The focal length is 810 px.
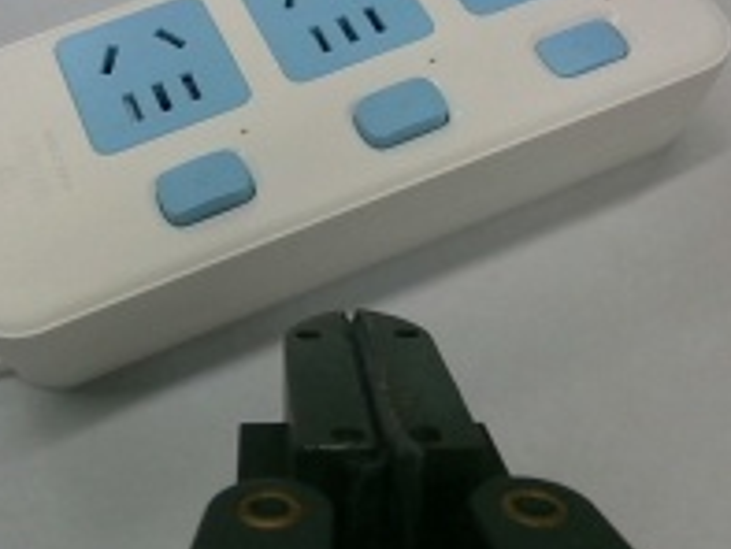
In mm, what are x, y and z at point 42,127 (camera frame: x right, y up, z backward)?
(-66, 30, -160)

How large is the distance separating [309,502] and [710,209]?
0.150 metres

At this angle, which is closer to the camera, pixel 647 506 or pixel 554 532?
pixel 554 532

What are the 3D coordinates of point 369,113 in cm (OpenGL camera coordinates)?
(0.0, 3.2, -16.2)

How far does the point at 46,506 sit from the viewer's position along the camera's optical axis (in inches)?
6.01

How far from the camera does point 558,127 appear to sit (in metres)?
0.166

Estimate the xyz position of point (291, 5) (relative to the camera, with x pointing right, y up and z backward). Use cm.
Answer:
(-1.7, 5.9, -17.8)

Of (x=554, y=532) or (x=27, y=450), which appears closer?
(x=554, y=532)

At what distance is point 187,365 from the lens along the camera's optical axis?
16.8 cm

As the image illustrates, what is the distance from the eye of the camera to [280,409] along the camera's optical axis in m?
0.165

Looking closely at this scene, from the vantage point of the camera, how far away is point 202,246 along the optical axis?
0.489ft

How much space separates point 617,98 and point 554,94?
13 mm

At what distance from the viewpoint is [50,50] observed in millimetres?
170

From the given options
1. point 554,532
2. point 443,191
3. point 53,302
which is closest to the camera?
point 554,532

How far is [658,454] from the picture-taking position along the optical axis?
165 mm

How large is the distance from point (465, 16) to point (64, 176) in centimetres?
9.0

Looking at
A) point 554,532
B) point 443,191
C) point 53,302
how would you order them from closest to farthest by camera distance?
point 554,532, point 53,302, point 443,191

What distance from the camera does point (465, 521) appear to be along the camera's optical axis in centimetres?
7.4

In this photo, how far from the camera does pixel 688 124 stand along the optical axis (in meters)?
0.204

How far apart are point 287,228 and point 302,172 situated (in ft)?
0.041

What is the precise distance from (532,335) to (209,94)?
85 mm

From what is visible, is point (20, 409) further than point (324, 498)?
Yes
